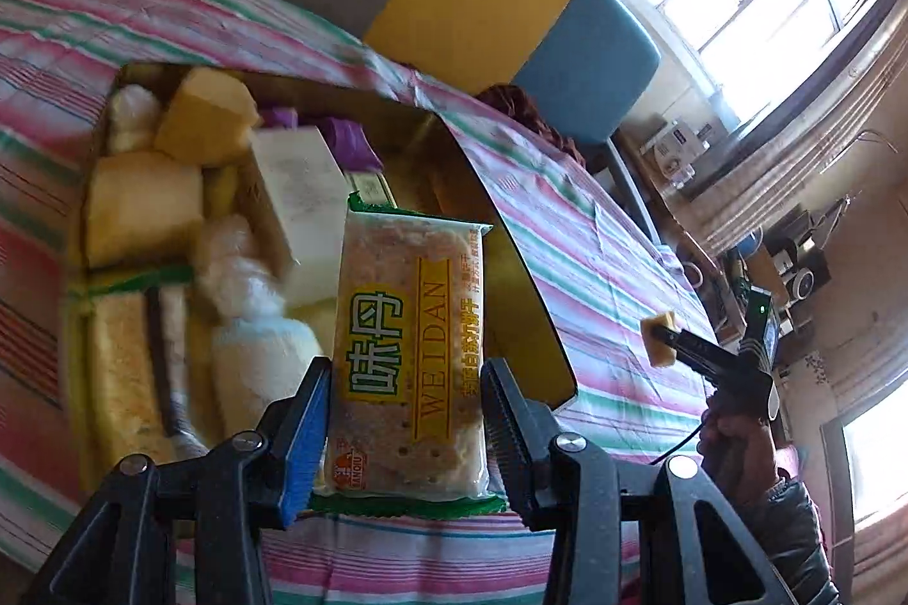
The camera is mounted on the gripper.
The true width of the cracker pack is 44 mm.
